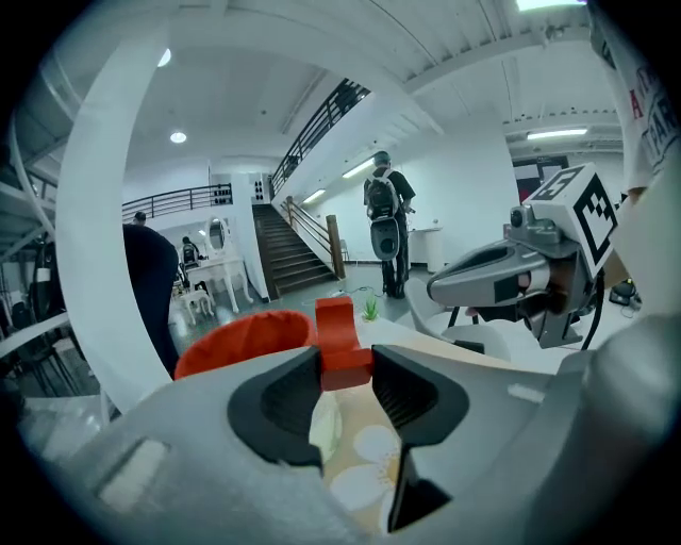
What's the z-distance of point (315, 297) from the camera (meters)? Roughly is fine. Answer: Point (315, 297) sits about 2.34 m away.
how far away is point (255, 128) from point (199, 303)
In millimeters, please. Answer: Best guess: 5927 mm.
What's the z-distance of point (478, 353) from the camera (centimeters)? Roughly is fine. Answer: That's 27 cm.
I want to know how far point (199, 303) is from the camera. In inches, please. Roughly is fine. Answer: Around 89 in.
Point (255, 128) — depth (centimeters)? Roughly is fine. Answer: Point (255, 128) sits about 418 cm away.
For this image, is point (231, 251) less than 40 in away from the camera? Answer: No.
